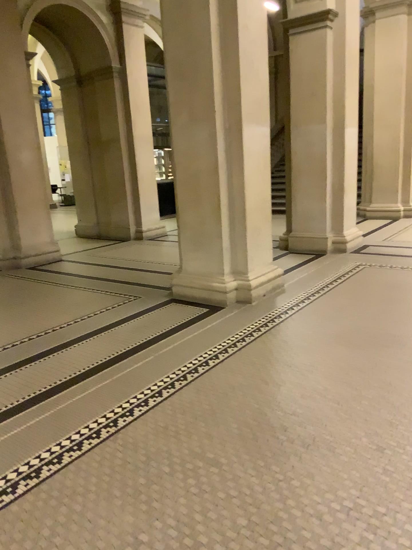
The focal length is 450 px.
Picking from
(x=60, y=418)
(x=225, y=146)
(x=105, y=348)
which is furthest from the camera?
(x=225, y=146)

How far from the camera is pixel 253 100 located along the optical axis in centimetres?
434

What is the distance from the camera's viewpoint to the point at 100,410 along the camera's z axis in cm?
271

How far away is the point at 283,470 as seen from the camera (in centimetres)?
208

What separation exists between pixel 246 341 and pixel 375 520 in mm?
1919

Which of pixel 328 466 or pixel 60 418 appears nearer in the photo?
pixel 328 466

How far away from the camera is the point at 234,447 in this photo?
7.48 ft

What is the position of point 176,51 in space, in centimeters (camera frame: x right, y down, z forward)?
(-28, -207, 432)

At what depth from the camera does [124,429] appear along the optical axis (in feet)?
8.21

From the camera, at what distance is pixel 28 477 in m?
2.16

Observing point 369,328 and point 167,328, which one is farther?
point 167,328

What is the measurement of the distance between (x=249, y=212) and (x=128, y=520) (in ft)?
10.5

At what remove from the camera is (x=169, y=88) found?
445 cm

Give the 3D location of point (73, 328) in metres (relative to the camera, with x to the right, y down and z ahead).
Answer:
(-1.21, 0.54, 4.14)

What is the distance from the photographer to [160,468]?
2.16 m

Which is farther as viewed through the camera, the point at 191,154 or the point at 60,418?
the point at 191,154

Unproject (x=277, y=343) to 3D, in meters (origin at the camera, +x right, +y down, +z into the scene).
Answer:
(0.56, 0.58, 3.54)

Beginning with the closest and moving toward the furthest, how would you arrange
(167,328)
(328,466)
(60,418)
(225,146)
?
1. (328,466)
2. (60,418)
3. (167,328)
4. (225,146)

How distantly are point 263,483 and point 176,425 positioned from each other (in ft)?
2.15

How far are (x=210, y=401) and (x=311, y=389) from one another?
2.06ft

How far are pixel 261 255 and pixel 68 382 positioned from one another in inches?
101

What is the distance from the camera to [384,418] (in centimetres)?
244

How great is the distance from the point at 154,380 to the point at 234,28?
10.5 ft
